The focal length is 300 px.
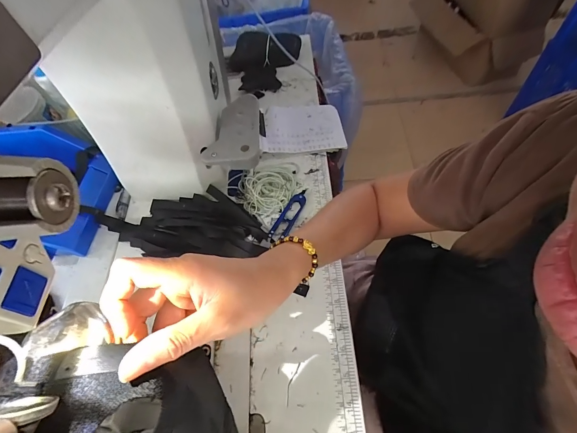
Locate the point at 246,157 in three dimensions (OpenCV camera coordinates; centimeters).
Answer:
(-5.0, -7.1, 35.5)

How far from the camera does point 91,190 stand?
1.416 feet

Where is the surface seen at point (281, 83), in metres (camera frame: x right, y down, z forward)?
(-0.013, -0.253, 0.559)

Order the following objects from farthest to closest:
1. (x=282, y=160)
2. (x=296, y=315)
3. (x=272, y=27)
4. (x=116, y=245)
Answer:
(x=272, y=27) > (x=282, y=160) > (x=116, y=245) > (x=296, y=315)

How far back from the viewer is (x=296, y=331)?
0.34m

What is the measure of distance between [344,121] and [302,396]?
67.0 centimetres

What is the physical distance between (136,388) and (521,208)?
273mm

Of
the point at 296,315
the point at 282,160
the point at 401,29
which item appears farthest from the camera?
the point at 401,29

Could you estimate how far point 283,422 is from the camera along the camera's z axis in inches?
11.79

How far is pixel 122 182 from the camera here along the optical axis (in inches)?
15.51

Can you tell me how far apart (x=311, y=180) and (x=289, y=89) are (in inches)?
8.32

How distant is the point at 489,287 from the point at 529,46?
154.9 cm

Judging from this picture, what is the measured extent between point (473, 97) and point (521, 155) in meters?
1.48

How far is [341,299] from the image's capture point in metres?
0.35

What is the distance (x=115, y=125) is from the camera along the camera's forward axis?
0.32m

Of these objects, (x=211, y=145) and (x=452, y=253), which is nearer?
(x=452, y=253)

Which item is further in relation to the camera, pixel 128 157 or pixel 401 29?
pixel 401 29

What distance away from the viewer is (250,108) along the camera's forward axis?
397 millimetres

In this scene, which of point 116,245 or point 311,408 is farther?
point 116,245

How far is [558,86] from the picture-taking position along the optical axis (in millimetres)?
1032

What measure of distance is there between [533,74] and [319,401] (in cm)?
132.0

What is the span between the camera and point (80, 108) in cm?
29.9

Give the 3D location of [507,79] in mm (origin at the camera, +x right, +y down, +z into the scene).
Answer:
(1003, -626, 1350)
